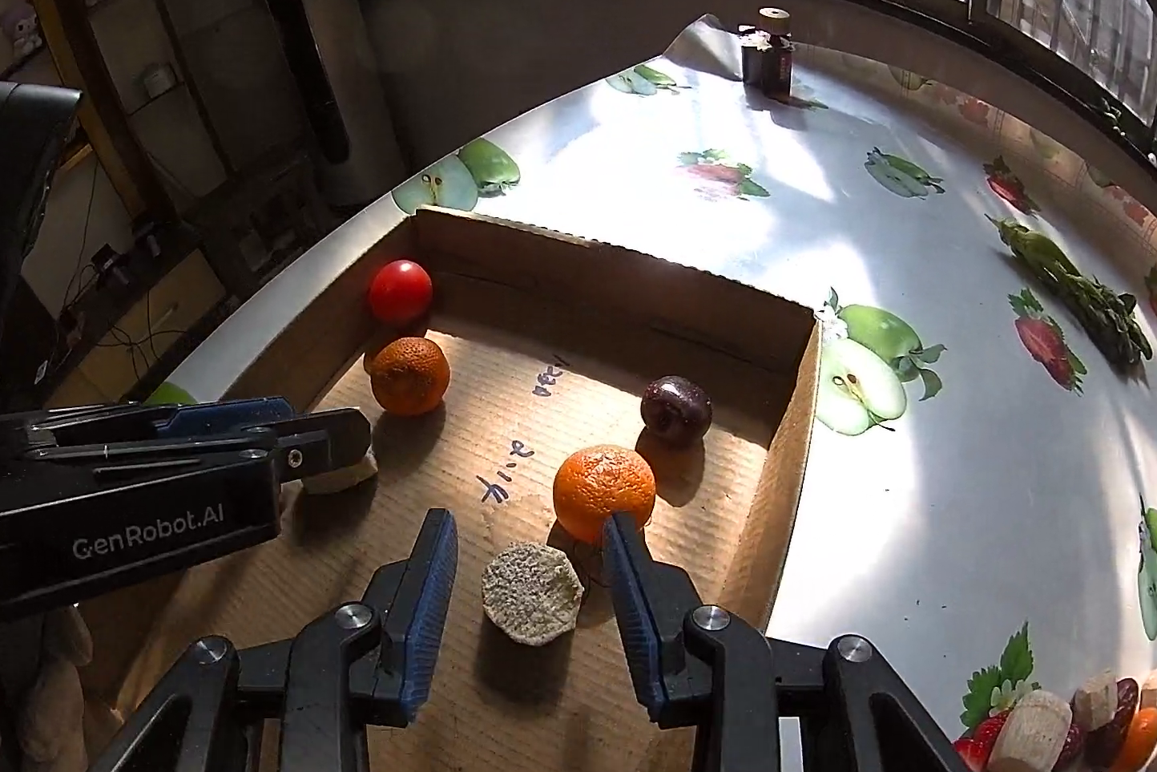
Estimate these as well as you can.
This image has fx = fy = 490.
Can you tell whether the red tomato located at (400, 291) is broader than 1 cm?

yes

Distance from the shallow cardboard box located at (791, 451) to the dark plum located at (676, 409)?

4.4 cm

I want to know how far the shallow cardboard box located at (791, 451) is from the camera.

14.4 cm

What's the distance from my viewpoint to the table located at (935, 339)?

19.3 cm

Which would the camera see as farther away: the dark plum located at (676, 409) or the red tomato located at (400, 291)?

the red tomato

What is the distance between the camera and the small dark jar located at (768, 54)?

37.6 cm

